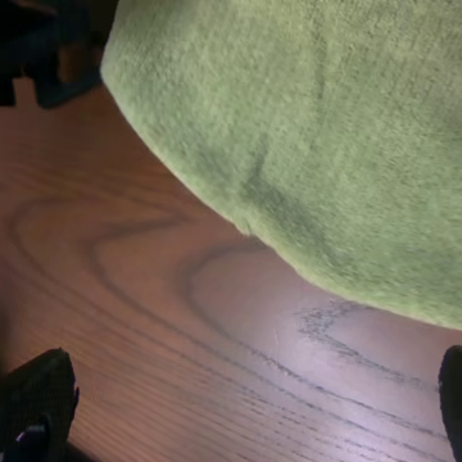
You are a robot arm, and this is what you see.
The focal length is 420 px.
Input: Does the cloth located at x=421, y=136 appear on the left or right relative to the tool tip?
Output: right
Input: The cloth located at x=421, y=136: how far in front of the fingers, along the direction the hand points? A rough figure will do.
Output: around 12 cm
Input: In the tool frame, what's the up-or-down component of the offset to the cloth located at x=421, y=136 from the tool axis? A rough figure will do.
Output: up 3 cm
